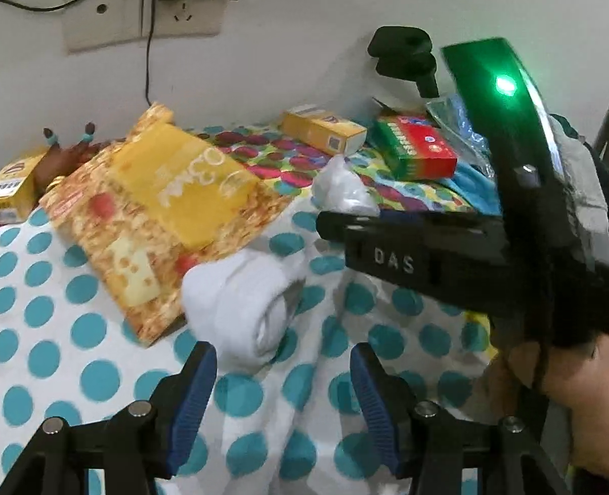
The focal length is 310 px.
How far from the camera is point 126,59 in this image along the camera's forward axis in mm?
245

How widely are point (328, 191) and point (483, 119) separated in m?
0.127

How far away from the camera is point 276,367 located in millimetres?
150

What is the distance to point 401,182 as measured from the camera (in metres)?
0.318

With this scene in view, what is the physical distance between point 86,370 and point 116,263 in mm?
61

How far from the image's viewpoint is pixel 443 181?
33.2cm

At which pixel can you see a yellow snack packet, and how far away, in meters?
[166,219], 0.161 meters

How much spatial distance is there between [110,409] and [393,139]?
0.351 m

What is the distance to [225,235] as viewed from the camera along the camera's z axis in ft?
0.557

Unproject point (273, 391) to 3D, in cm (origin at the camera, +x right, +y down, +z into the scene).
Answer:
(-1.4, 6.9, 13.8)

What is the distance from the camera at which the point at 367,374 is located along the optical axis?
0.317 feet

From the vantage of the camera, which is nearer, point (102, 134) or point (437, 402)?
point (437, 402)

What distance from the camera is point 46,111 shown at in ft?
0.760

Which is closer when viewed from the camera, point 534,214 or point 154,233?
point 534,214

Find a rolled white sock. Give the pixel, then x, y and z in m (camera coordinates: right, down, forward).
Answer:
(247, 305), at (-0.023, 0.024, 0.125)

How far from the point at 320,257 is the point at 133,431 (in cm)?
16.6

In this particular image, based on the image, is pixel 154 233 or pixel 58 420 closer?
pixel 58 420

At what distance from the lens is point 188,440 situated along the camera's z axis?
7.3 cm

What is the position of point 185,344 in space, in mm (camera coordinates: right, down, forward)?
(-62, 51, 149)
